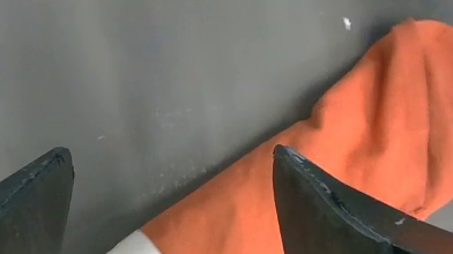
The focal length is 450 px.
How far are the tips of the gripper jaws from the orange cloth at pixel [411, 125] (inches)?
Approx. 5.2 inches.
